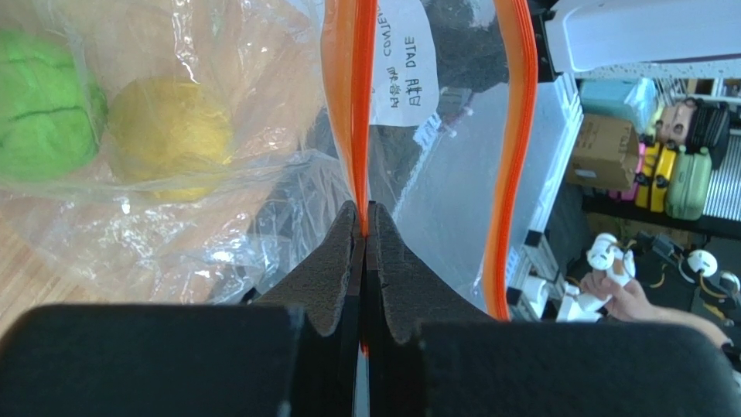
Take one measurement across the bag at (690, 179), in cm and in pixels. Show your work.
Actual size ~ 48.6 cm
Endpoints: (681, 219), (697, 153)
Size in pixels = sqrt((697 - 681)**2 + (219 - 153)**2) = 68 px
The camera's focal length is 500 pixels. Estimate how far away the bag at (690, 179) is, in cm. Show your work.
Depth = focal length * actual size / size in pixels = 500 * 48.6 / 68 = 357.4 cm
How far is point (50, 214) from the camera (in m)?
0.28
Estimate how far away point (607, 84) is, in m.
3.24
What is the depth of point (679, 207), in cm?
360.0
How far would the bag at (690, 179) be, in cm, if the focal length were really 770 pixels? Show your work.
Depth = focal length * actual size / size in pixels = 770 * 48.6 / 68 = 550.3 cm
